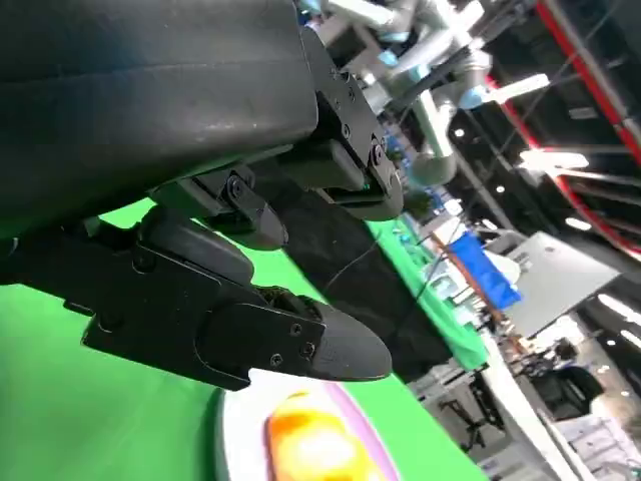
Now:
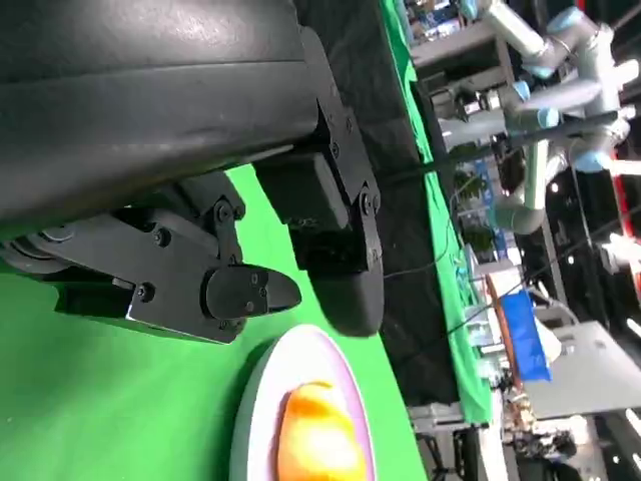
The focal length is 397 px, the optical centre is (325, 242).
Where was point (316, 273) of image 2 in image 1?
moved
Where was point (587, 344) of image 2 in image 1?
[539, 254]
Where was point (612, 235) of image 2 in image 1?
[522, 154]
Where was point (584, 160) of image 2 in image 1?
[466, 98]
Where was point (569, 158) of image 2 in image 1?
[455, 102]
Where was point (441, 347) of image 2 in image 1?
[415, 313]
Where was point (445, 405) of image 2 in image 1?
[443, 364]
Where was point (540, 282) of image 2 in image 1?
[484, 219]
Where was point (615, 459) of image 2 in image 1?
[610, 342]
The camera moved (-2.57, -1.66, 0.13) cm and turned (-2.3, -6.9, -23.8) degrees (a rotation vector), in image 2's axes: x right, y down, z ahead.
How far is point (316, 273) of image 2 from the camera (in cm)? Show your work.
In image 1: it moved, so can't triangulate
Depth by eye ≈ 14.2 cm
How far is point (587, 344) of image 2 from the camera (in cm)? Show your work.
In image 1: (539, 254)
Lens distortion: small
Corrected for the turn = (539, 254) rotated by (2.3, 6.9, 23.8) degrees = (581, 340)
Shift in x = 581 - 587 = -6 px, too small to triangulate
Depth by eye ≈ 146.2 cm
